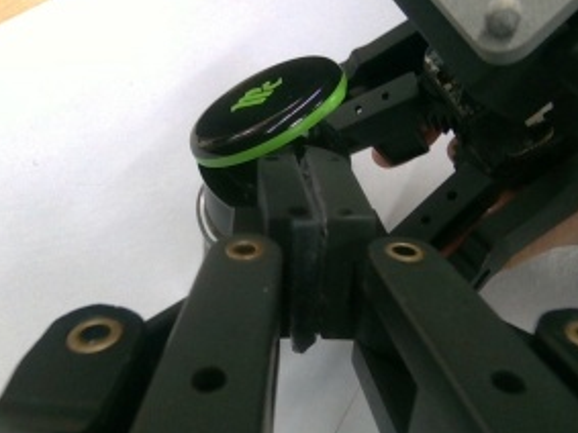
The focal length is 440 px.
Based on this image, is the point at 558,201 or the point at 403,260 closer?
the point at 403,260

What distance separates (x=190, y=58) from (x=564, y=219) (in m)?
0.236

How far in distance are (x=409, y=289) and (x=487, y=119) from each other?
0.262ft

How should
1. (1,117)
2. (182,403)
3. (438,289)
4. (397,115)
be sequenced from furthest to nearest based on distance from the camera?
(1,117) > (397,115) > (438,289) > (182,403)

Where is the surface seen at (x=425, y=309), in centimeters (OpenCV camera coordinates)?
(2.0, 1.4, 6.5)

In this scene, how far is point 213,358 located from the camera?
0.055m

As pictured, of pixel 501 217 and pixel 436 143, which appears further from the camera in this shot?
pixel 436 143

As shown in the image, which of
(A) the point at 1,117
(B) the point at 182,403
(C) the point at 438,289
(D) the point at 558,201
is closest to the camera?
(B) the point at 182,403

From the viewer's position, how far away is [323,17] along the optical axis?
0.338 metres

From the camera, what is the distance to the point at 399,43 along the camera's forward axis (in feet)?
0.498

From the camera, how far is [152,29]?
11.65 inches

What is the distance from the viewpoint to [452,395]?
0.053 meters

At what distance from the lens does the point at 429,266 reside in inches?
2.96

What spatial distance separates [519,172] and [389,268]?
76mm

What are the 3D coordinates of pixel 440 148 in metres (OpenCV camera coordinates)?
(0.094, -0.043, 0.281)

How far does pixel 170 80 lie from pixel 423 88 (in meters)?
0.176

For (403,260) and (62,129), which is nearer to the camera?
(403,260)

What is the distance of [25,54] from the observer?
263 mm

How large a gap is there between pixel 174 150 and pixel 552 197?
185 mm

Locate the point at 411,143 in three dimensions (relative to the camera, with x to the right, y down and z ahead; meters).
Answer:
(0.049, -0.029, 0.182)

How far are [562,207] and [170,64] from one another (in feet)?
0.777

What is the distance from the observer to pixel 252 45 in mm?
305

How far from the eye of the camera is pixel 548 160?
12.4 centimetres
